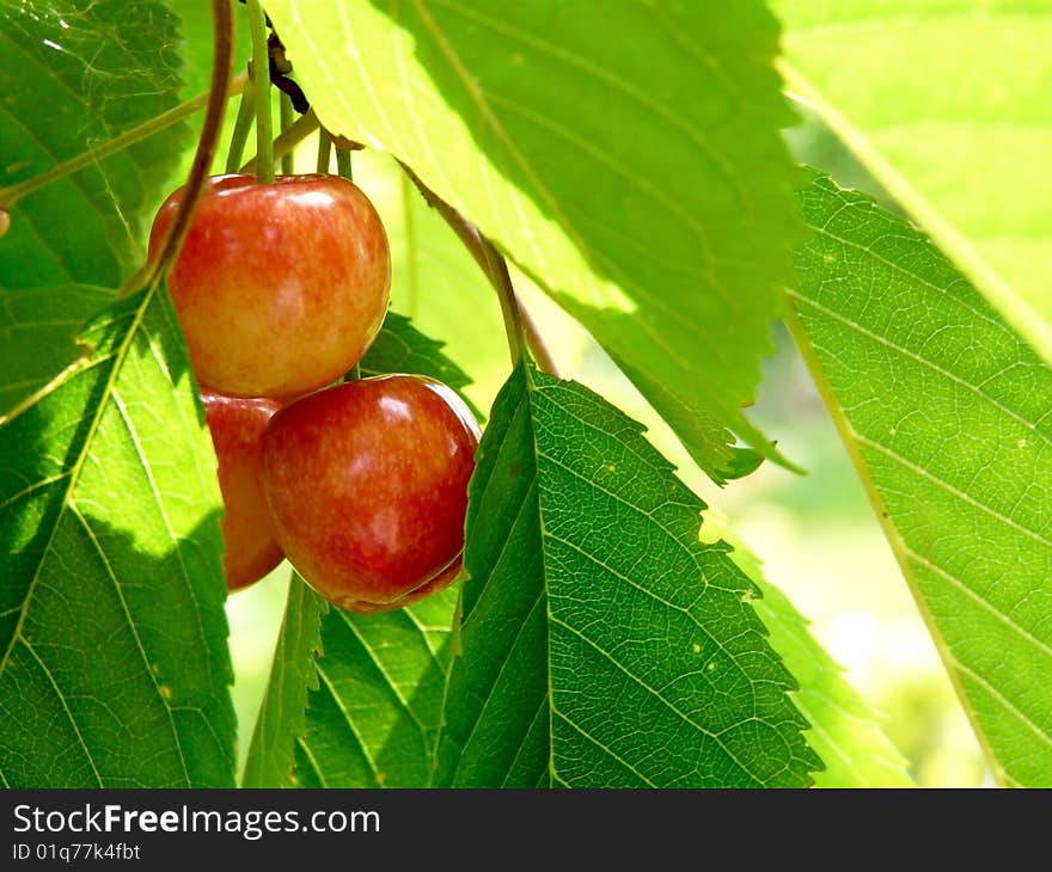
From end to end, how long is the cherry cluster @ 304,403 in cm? 4.4 cm, roughly.
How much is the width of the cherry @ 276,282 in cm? roughly 2.2 cm
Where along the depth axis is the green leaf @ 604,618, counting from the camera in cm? 19.3 cm from the camera.
